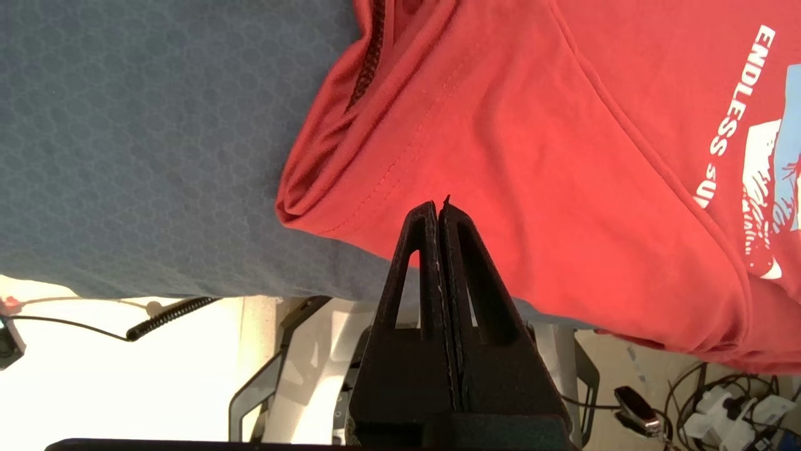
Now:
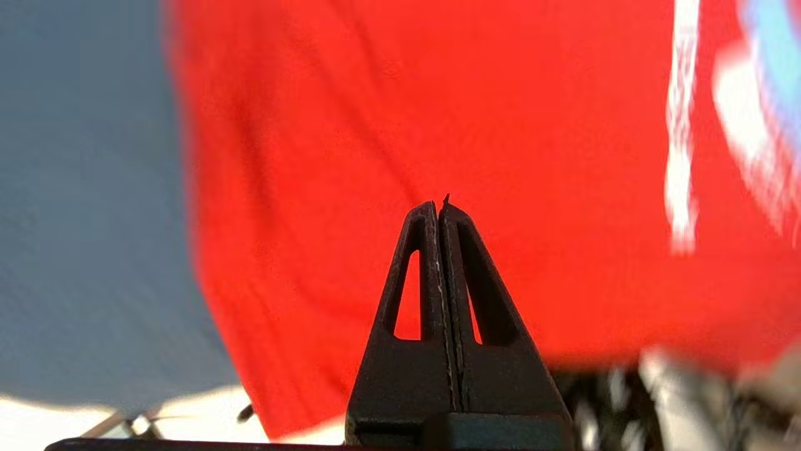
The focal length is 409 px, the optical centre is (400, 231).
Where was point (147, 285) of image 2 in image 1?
[198, 148]
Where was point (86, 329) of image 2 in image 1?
[99, 178]
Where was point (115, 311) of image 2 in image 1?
[146, 166]
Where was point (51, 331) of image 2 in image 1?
[52, 167]
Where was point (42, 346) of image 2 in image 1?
[32, 182]
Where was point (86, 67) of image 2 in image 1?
out of view
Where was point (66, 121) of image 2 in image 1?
out of view
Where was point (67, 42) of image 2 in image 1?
out of view
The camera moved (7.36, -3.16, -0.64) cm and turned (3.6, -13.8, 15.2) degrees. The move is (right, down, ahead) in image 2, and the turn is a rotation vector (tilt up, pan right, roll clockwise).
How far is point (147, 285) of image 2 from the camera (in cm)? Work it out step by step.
In image 1: (198, 148)
Lens distortion: small
Without the rotation = (198, 148) rotated by (-3.6, 13.8, -15.2) degrees = (300, 218)
Parallax in x = 300 - 147 = 153 px
Pixels from centre = 300 - 400 = -100 px
Depth = (focal length · move right - pixels from centre · move ahead) / parallax = (409 · 7.36 - (-100) · (-0.64)) / 153 = (3010.24 - 64) / 153 = 2946.24 / 153 = 19.3 cm
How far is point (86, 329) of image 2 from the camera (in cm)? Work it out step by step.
In image 1: (99, 178)
Lens distortion: small
Without the rotation = (99, 178) rotated by (-3.6, 13.8, -15.2) degrees = (230, 267)
Parallax in x = 230 - 86 = 144 px
Pixels from centre = 230 - 400 = -170 px
Depth = (focal length · move right - pixels from centre · move ahead) / parallax = (409 · 7.36 - (-170) · (-0.64)) / 144 = (3010.24 - 108.8) / 144 = 2901.44 / 144 = 20.1 cm
